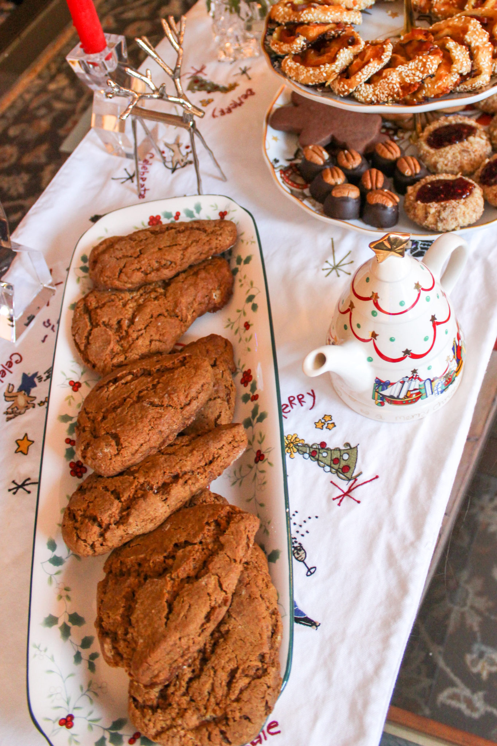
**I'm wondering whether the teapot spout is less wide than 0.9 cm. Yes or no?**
No

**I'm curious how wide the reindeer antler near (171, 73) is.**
About 6.2 cm

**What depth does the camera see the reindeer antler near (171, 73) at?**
About 46.5 cm

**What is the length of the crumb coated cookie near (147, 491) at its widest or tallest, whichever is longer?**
About 11.7 cm

